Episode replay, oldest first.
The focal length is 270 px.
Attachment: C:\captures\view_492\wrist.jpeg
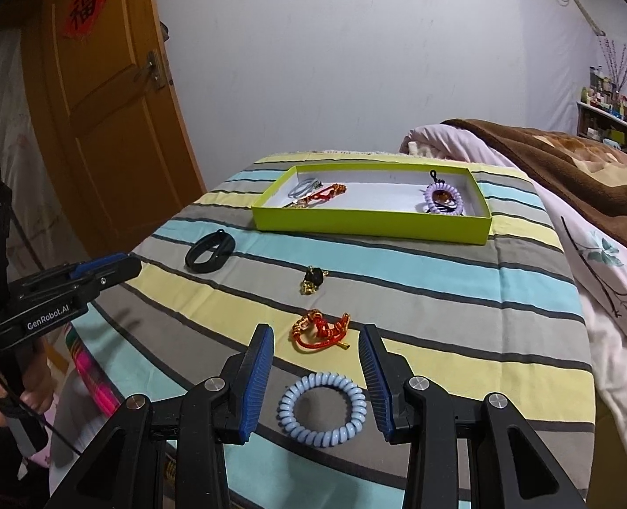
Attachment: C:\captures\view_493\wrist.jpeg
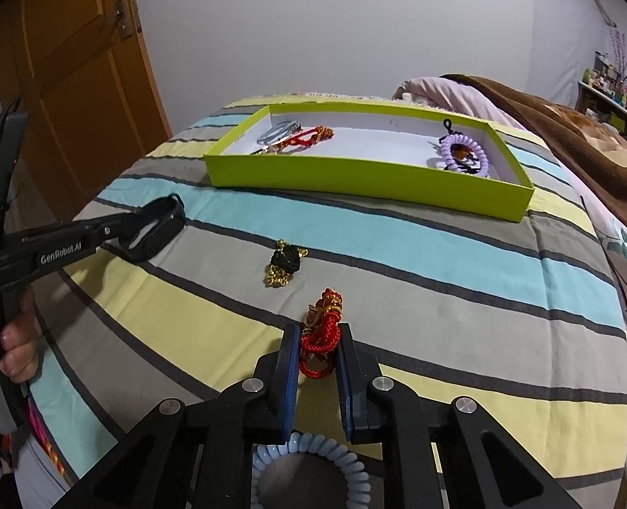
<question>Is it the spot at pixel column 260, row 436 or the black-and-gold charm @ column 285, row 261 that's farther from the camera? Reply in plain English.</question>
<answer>The black-and-gold charm @ column 285, row 261, by depth.</answer>
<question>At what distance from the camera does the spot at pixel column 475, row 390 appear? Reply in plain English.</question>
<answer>10.3 centimeters or so.</answer>
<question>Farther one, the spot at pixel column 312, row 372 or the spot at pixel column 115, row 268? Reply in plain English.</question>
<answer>The spot at pixel column 115, row 268.</answer>
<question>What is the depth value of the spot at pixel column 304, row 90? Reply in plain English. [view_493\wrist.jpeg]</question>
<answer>The spot at pixel column 304, row 90 sits about 114.8 centimeters away.</answer>
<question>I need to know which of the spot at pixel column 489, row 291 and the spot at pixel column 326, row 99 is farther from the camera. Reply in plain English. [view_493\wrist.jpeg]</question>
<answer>The spot at pixel column 326, row 99, it's more distant.</answer>
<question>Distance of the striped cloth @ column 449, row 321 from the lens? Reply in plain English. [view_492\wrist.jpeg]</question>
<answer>The camera is 19.3 centimeters from the striped cloth @ column 449, row 321.</answer>
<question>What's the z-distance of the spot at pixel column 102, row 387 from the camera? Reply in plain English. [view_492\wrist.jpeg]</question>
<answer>17.3 centimeters or so.</answer>
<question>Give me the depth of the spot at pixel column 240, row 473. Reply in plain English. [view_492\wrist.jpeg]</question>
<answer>Maybe 12.1 centimeters.</answer>
